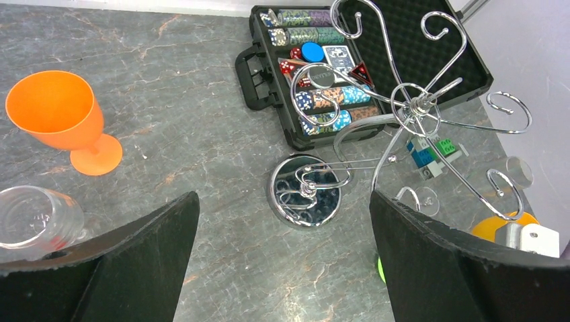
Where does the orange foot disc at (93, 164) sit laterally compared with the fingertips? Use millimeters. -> Probably 314 mm left.
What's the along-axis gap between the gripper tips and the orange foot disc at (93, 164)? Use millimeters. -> Approximately 215 mm.
